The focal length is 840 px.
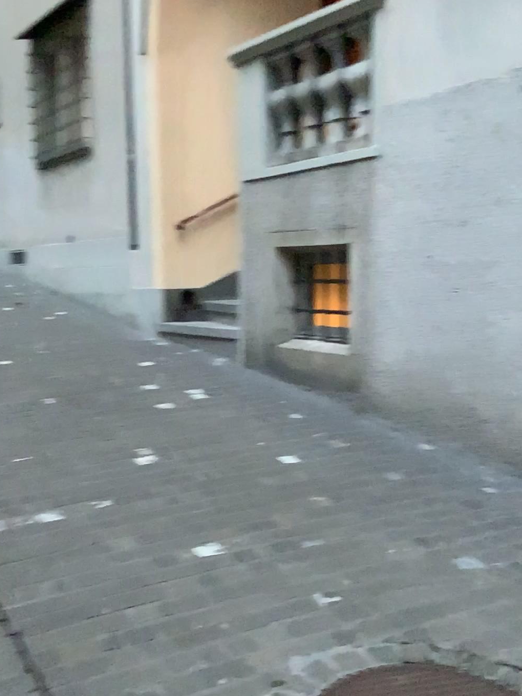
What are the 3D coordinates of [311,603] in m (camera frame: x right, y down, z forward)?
(0.17, 0.87, 2.83)

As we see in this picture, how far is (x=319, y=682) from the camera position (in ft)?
7.78

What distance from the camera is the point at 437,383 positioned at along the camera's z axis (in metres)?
4.71

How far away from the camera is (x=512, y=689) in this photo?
2354 mm

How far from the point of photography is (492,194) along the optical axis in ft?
14.1

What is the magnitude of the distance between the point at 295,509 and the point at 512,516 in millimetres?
950

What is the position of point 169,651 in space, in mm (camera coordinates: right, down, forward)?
(-278, 923, 2515)

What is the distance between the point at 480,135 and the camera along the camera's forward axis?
14.3 feet

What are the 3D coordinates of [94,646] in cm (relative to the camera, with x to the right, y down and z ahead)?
(-51, 91, 253)

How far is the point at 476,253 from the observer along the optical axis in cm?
441

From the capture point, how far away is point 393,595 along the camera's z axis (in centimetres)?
290

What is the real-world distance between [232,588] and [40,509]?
1074 millimetres

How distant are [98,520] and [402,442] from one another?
1.86m

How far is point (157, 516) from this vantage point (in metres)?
3.52

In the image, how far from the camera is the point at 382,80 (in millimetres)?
5062
